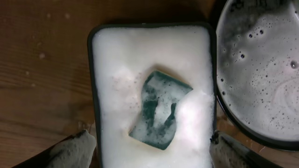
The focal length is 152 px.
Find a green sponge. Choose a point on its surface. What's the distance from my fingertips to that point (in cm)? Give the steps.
Where the fingertips would meet: pixel (148, 137), depth ≈ 9.5 cm
Green sponge: pixel (160, 108), depth ≈ 24.0 cm
Ahead = object depth - fingertip depth = 24.0 - 9.5 = 14.5 cm
Right of the fingertips ≈ 1.6 cm
Down from the fingertips ≈ 0.5 cm
Total distance = √(ahead² + right² + down²) = √(14.5² + 1.6² + 0.5²) = 14.6 cm
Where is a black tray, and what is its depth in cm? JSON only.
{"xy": [154, 46], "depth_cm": 23.2}
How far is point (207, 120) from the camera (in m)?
0.252
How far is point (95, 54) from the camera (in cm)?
22.5
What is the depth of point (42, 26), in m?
0.244
